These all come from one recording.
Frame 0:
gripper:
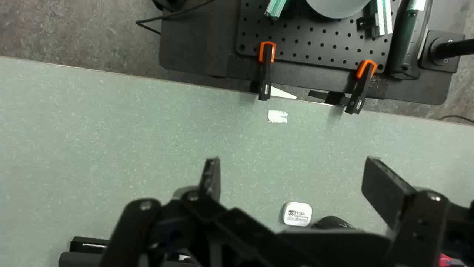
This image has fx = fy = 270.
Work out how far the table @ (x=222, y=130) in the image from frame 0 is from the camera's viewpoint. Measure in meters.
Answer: 0.564
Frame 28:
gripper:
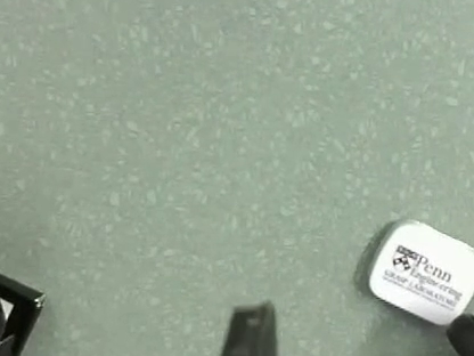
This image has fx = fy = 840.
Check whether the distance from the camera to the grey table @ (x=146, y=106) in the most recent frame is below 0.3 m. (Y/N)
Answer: N
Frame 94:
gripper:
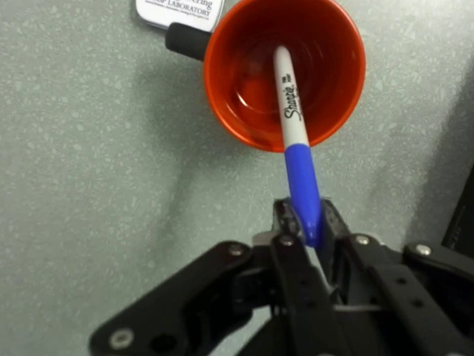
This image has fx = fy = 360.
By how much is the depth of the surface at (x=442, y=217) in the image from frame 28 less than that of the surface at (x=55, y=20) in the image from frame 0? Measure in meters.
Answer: 0.829
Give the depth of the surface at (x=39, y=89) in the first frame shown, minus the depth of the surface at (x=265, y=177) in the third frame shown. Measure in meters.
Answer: 0.211
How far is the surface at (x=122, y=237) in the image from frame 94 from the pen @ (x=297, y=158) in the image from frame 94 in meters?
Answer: 0.211
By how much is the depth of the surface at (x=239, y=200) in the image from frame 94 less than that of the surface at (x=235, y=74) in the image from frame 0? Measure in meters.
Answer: 0.234
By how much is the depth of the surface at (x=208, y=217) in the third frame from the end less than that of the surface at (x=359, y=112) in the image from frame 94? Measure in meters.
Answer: 0.192
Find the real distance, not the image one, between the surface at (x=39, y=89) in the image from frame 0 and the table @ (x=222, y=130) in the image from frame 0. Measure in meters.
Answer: 0.356
